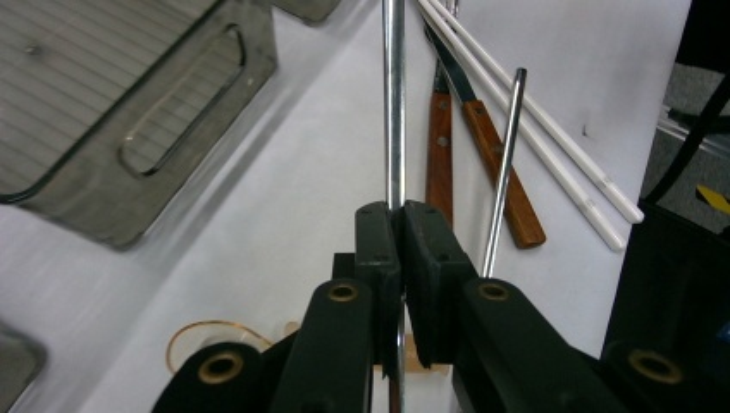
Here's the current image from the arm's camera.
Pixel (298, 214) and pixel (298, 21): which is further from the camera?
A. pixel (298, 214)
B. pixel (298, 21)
B

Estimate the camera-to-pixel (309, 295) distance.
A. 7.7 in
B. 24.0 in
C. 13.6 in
A

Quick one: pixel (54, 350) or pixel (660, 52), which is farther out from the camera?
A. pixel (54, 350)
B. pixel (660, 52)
B

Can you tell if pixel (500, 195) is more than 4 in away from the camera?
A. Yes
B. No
A

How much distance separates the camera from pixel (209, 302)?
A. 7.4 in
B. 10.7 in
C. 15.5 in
A

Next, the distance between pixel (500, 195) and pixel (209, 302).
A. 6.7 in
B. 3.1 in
A

